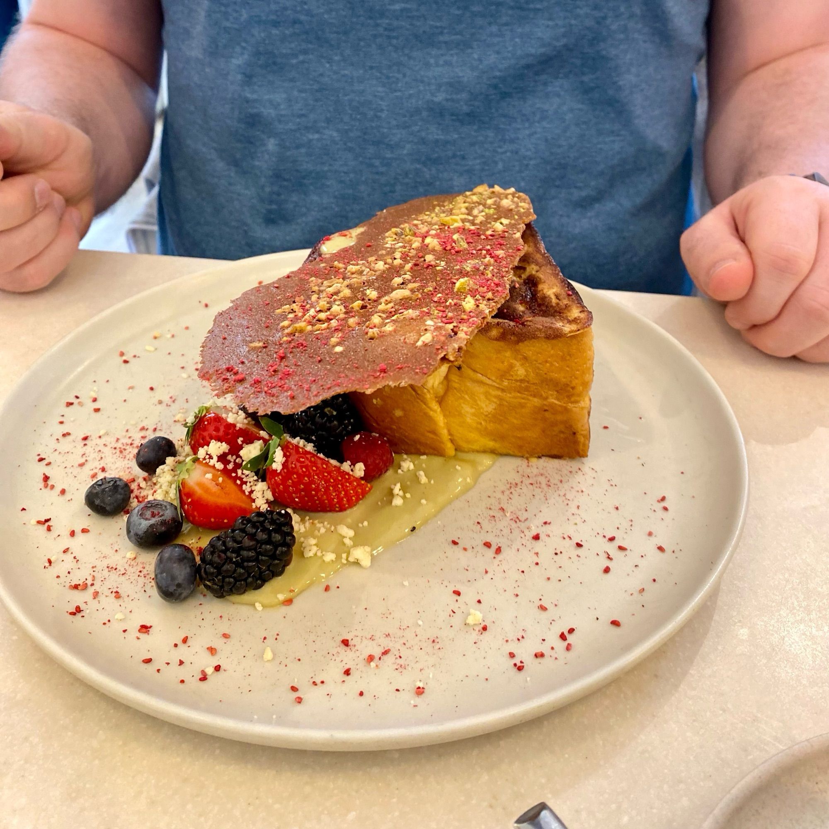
<question>Need to know how long the blackberry near (248, 553) is before moving on. Report lengths in mm.</question>
<answer>31 mm</answer>
<question>What's the distance from my viewpoint to the french toast slice near (503, 377)?
[A] 162 mm
[B] 722 mm
[C] 342 mm
[D] 1522 mm</question>
<answer>C</answer>
<question>How far is the yellow custard sauce near (364, 520) from where the picture was taken?
[A] 175 mm
[B] 321 mm</question>
<answer>B</answer>
<question>Distance from the blackberry near (248, 553) to the strawberry near (313, 481)?
[A] 19 mm
[B] 35 mm</question>
<answer>B</answer>
<question>Sanity check: how long is the blueberry near (175, 572) really? Report lengths in mm.</question>
<answer>16 mm</answer>
